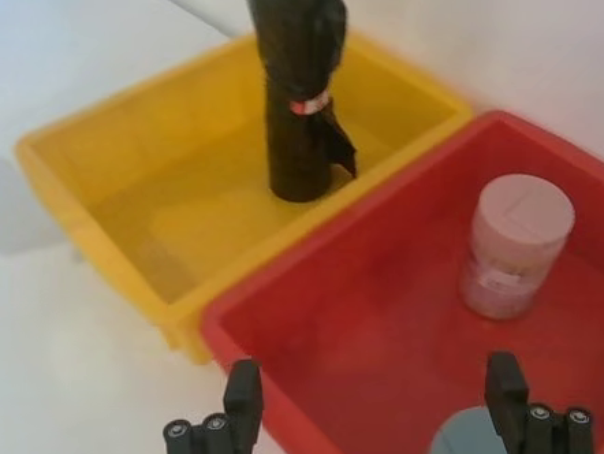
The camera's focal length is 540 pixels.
does the camera sit more than 0.16 m from the red plastic bin @ column 364, row 338
[1] No [2] Yes
=> [2]
Quick one: depth of the pale pink lidded jar @ column 514, row 250?
[1] 0.500 m [2] 0.266 m [3] 0.939 m
=> [2]
If I'm looking through this camera, how far away is the yellow plastic bin @ column 174, row 223?
[1] 0.387 m [2] 0.237 m [3] 0.633 m
=> [1]
Tell me the distance from the viewpoint to the spot at column 69, row 107.
[1] 0.482 m [2] 1.320 m [3] 0.797 m
=> [1]
Which is closer to where the photo was taken from, the spot at column 26, row 424 or the spot at column 108, row 115?
[1] the spot at column 108, row 115 [2] the spot at column 26, row 424
=> [2]
How far are the red plastic bin @ column 364, row 338 and the pale pink lidded jar @ column 514, row 250 from each other?
[1] 0.062 m [2] 0.104 m [3] 0.037 m [4] 0.022 m
=> [2]
